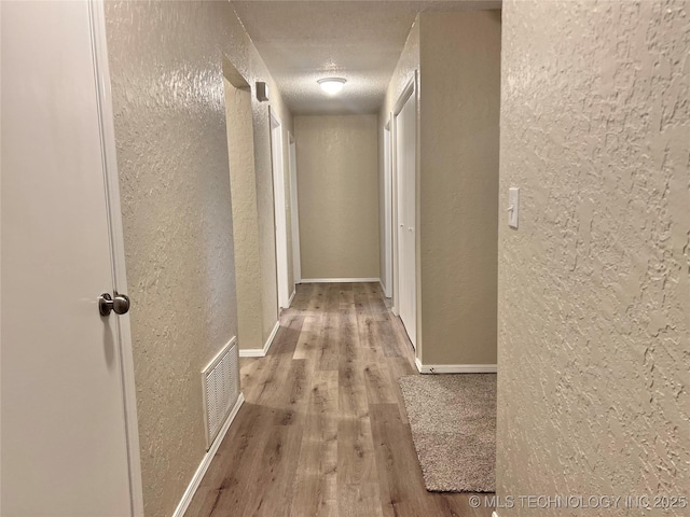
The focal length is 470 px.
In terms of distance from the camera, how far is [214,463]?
205 centimetres

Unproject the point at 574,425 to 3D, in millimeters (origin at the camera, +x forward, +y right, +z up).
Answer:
(996, 488, -357)

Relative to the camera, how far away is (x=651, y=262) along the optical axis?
71 cm

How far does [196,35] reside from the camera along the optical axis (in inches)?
77.7

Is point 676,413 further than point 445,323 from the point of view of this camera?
No

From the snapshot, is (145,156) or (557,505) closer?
(557,505)

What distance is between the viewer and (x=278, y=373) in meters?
3.12

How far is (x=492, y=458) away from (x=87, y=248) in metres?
1.81

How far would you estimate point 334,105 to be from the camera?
5.53m

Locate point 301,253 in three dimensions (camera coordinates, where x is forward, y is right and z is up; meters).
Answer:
(6.39, -0.60, 0.07)

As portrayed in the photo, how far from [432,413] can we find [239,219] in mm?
1817

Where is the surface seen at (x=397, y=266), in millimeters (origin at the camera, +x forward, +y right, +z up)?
(4539, 508, -79)

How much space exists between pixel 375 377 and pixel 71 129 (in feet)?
7.79

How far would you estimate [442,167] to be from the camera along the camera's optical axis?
112 inches

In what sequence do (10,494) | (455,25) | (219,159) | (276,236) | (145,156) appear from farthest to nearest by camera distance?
(276,236)
(455,25)
(219,159)
(145,156)
(10,494)

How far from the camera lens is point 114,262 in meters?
1.22

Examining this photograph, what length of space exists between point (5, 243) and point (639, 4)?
1123mm

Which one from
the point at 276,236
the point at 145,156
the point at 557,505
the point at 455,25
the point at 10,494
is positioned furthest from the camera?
the point at 276,236

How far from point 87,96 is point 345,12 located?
2031 millimetres

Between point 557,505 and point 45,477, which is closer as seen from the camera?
point 45,477

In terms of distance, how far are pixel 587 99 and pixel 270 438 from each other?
1.98 m

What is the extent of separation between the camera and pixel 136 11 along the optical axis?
140 cm

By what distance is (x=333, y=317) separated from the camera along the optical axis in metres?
4.57
